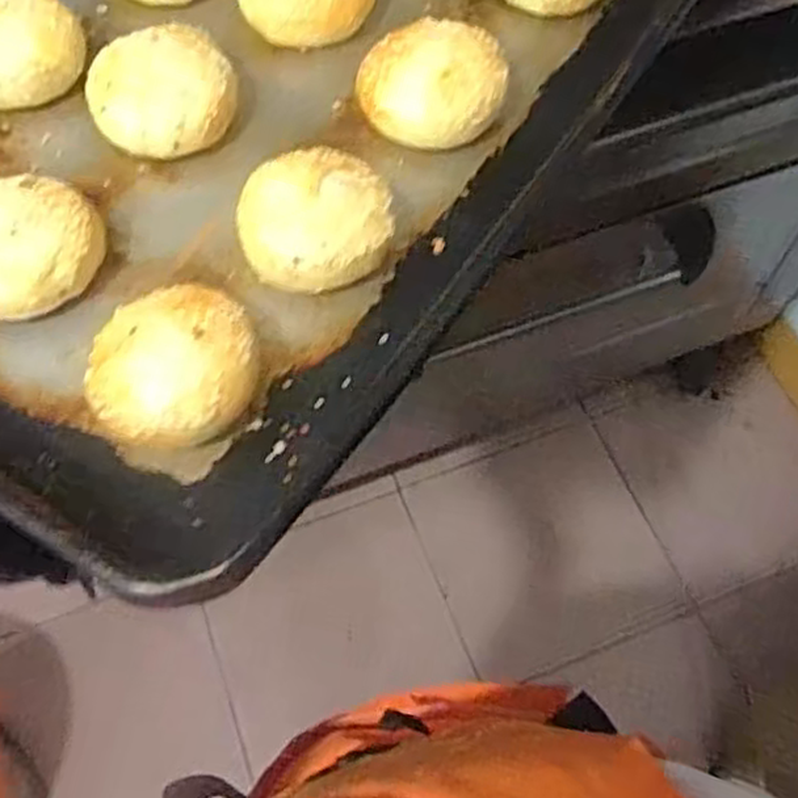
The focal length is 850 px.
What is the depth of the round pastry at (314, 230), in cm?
33.5
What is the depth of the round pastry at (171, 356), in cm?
30.6
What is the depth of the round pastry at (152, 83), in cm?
36.8
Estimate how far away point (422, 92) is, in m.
0.36
